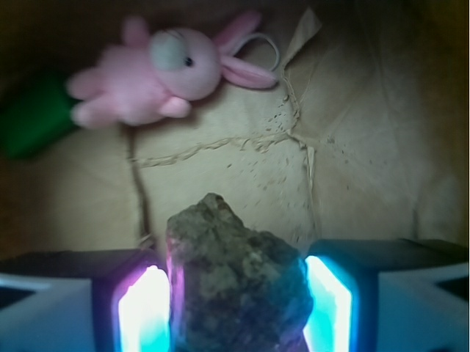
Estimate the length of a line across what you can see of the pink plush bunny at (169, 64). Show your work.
Actual size ≈ 9.2 cm
Endpoints: (67, 83), (236, 53)
Apparent size = √((236 − 67)² + (83 − 53)²) = 172 px
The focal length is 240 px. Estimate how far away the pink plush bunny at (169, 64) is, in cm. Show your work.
Depth = focal length × actual size / apparent size = 240 × 9.2 / 172 = 12.8 cm
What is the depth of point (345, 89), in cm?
13.7
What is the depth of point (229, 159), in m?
0.151
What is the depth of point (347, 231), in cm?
14.1
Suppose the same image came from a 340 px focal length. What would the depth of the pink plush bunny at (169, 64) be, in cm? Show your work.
Depth = focal length × actual size / apparent size = 340 × 9.2 / 172 = 18.2 cm
